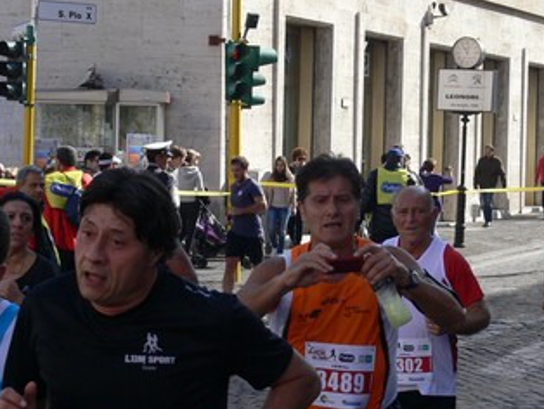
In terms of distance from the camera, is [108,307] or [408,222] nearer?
[108,307]

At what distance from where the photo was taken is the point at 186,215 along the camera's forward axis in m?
21.9

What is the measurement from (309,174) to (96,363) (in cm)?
195

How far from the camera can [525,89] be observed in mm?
37056

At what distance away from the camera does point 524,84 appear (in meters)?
36.9

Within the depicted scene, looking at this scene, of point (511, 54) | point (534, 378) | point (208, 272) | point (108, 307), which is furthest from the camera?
point (511, 54)

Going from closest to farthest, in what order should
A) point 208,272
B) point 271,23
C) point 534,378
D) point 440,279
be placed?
point 440,279
point 534,378
point 208,272
point 271,23

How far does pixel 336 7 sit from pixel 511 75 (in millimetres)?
9074

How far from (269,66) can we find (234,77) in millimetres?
5697

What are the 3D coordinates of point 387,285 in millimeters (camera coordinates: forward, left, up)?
(5181, -368, -258)

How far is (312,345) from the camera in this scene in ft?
18.2

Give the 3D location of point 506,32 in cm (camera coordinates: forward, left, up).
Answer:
(3572, -520, 382)

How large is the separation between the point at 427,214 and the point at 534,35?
31109 millimetres

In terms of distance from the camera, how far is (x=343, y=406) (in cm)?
548

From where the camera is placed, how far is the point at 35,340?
3.88m

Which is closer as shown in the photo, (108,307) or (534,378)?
(108,307)

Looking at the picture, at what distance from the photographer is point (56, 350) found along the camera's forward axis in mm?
3790

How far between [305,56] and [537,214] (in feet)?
36.5

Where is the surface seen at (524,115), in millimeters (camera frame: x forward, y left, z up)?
(37131, -5804, 2054)

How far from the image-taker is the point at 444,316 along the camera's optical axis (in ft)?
18.4

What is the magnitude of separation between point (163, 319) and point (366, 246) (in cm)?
161

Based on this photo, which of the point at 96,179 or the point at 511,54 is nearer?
the point at 96,179

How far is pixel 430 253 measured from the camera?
7.04 metres
